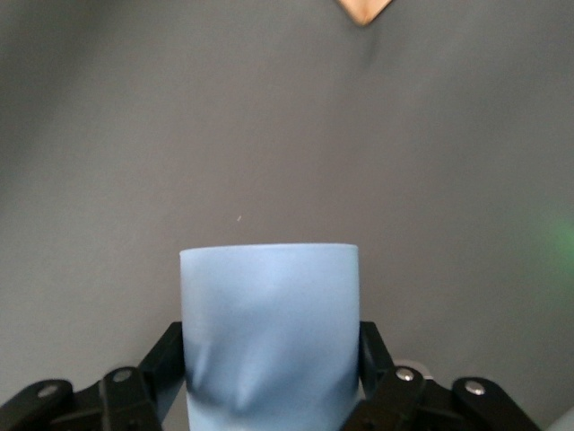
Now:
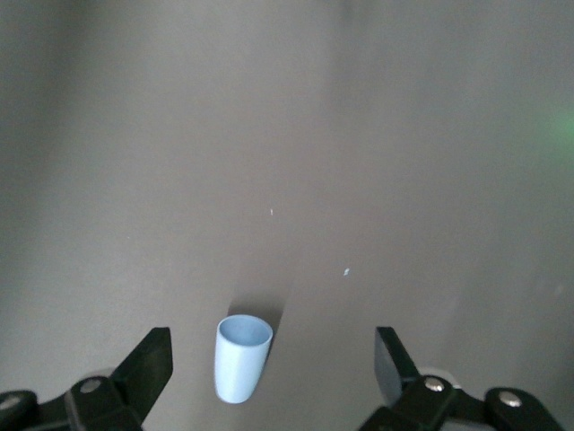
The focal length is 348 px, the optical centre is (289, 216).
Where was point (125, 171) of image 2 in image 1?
[118, 140]
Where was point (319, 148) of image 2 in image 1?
[303, 176]
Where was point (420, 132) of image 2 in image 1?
[405, 192]
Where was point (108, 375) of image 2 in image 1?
on the gripper
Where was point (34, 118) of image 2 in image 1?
[50, 67]
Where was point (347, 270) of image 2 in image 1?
hidden
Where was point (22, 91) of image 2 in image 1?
[46, 38]
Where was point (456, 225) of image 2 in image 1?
[411, 289]
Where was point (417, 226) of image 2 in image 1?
[372, 277]
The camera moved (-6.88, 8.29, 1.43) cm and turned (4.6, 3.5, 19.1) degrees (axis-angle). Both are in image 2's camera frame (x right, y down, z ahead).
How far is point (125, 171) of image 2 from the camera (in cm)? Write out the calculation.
Same point in image 1: (118, 140)
Lens distortion: small
With the camera's turn undone = (118, 140) rotated by (-4.6, -3.5, -19.1) degrees = (81, 231)
Parallax in y = 231 - 171 = 60 px
Pixels from centre = 231 - 216 = 15 px
Depth = (focal length · move down - pixels from centre · move ahead) / parallax = (348 · 8.29 - 15 · 1.43) / 60 = (2884.92 - 21.45) / 60 = 2863.47 / 60 = 47.7 cm
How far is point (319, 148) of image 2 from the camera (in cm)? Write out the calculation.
Same point in image 1: (303, 176)
Lens distortion: small
With the camera's turn undone = (303, 176) rotated by (-4.6, -3.5, -19.1) degrees = (273, 205)
Parallax in y = 205 - 148 = 57 px
Pixels from centre = 205 - 216 = -11 px
Depth = (focal length · move down - pixels from centre · move ahead) / parallax = (348 · 8.29 - (-11) · 1.43) / 57 = (2884.92 - (-15.73)) / 57 = 2900.65 / 57 = 50.9 cm
